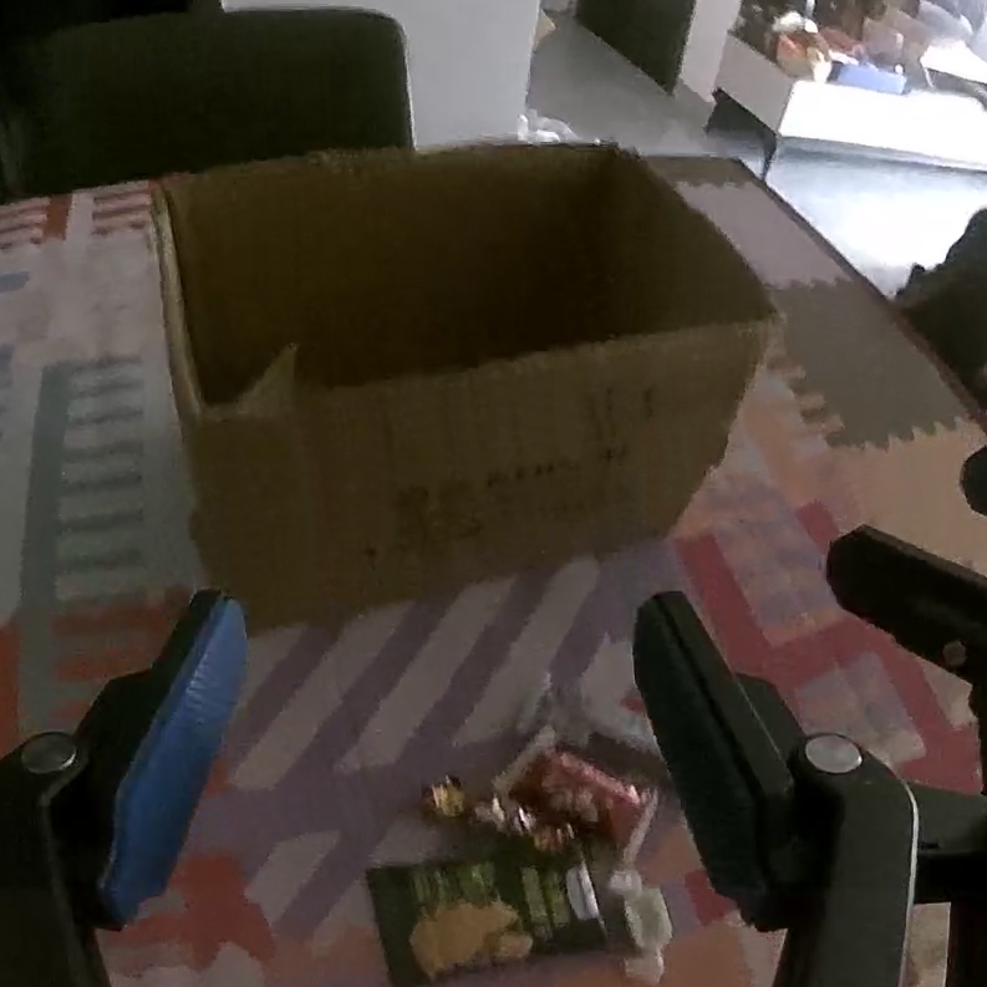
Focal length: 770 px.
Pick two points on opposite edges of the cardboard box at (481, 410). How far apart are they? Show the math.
True size ≈ 20.2 cm
Endpoints: (446, 150), (504, 571)
Size in the image = √((504 - 446)² + (571 - 150)²) = 425 px
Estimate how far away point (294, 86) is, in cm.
64.6
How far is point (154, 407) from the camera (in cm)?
42.7
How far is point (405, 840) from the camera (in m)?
0.28
